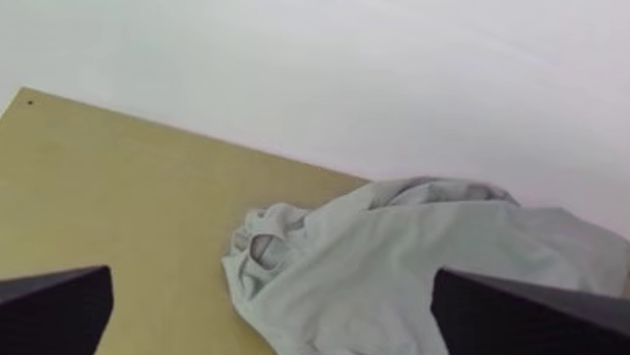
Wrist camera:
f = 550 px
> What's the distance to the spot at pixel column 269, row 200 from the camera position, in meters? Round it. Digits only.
0.64
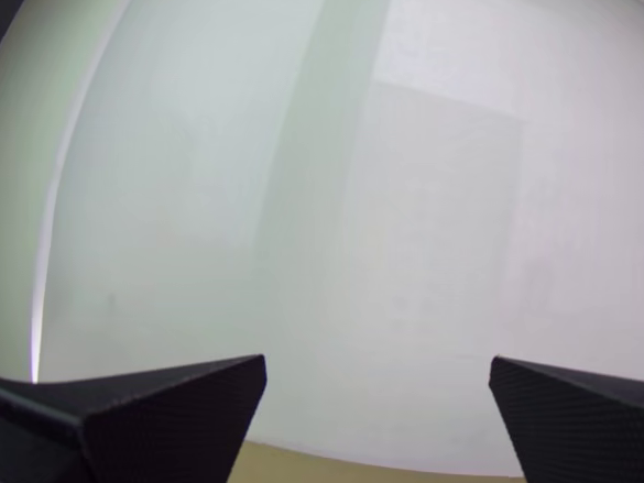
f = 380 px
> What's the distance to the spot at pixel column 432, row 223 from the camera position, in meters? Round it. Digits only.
0.59
